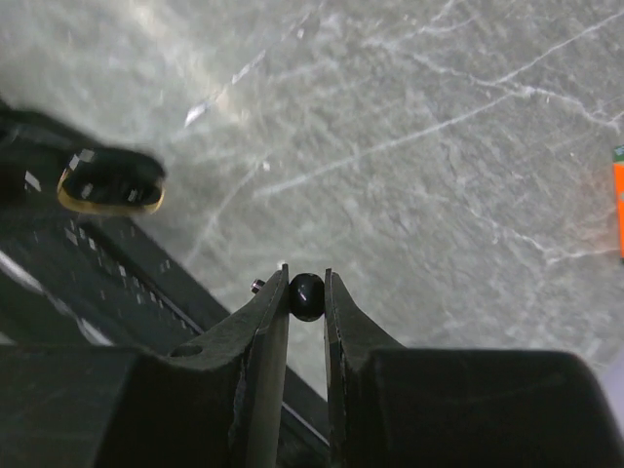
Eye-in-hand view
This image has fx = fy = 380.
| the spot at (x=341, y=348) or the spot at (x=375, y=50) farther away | spot at (x=375, y=50) |
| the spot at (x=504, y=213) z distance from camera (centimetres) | 47.1 |
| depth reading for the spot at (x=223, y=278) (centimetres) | 40.3 |
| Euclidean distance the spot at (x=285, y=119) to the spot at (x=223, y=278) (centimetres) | 17.9 |
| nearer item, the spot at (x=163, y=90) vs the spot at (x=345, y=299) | spot at (x=345, y=299) |
